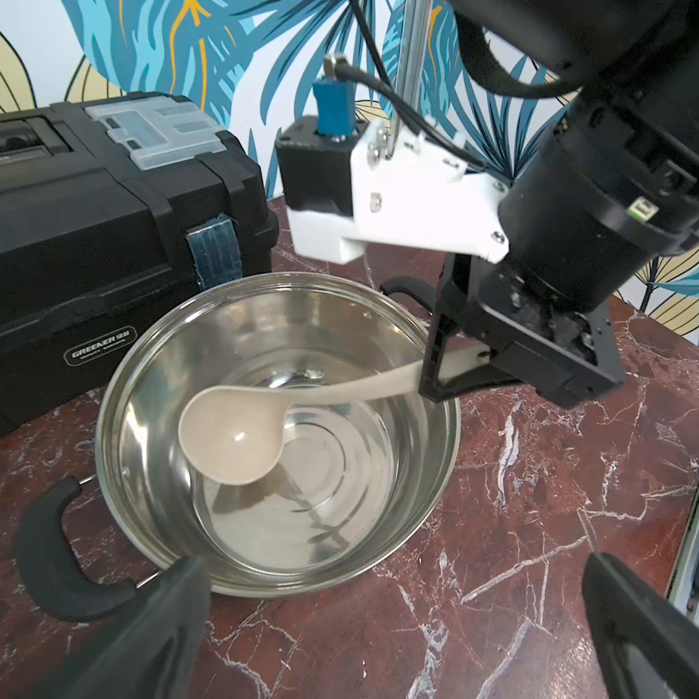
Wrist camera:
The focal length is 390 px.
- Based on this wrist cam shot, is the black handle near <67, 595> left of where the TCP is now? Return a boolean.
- true
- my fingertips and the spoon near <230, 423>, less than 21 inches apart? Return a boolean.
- true
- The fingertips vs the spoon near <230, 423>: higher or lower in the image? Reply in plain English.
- The fingertips are lower in the image.
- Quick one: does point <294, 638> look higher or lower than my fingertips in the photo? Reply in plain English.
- Point <294, 638> is lower in the photo.
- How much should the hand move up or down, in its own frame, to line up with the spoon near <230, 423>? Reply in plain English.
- Move the gripper 4.7 inches down.
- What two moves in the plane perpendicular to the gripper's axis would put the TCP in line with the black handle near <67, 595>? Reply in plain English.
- Shift 6.6 inches left and 4.2 inches down.
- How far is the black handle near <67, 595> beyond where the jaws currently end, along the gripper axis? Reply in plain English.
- Close to 2.4 inches.
